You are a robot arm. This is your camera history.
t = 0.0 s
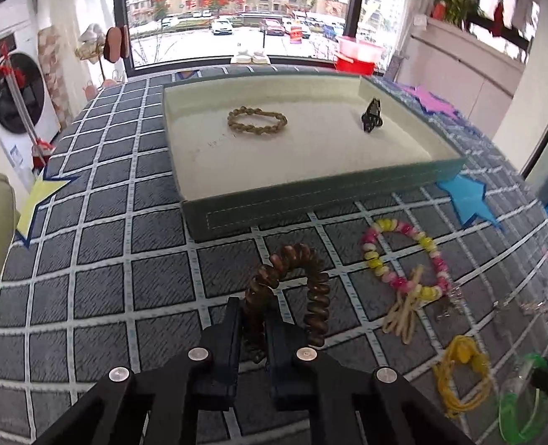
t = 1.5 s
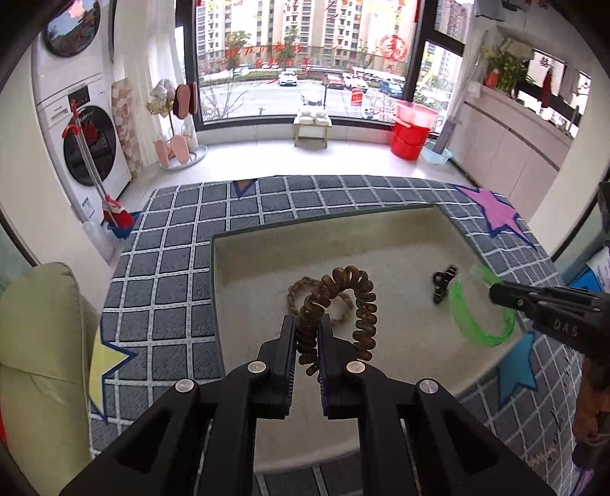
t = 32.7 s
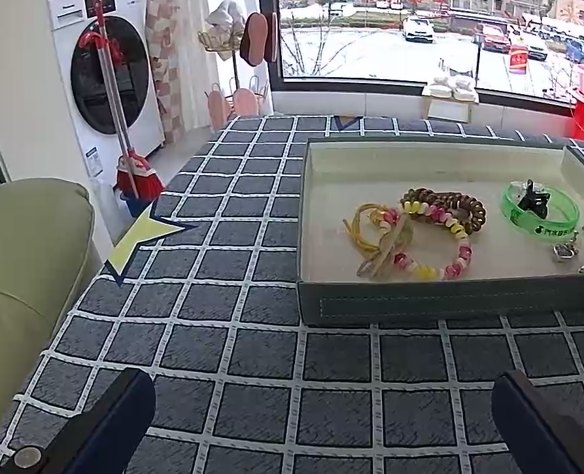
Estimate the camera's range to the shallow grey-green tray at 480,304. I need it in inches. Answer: ~8.8 inches.
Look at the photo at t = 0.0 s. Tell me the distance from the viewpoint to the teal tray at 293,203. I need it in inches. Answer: ~6.5 inches.
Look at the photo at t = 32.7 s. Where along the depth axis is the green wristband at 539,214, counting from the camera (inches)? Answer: ~11.9 inches.
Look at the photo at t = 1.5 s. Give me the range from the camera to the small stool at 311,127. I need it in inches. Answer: ~61.6 inches.
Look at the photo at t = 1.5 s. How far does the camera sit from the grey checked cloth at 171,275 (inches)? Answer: ~8.9 inches.
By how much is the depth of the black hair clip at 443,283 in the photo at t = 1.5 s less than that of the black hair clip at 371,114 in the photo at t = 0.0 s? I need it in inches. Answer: 1.9 inches.
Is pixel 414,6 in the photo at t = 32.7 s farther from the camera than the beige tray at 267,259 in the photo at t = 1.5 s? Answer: Yep.
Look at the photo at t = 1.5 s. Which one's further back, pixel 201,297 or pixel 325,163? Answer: Pixel 325,163.
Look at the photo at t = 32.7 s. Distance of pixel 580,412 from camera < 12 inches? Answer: Yep.
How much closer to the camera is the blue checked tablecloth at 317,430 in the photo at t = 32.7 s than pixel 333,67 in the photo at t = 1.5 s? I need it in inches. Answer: 46.0 inches.
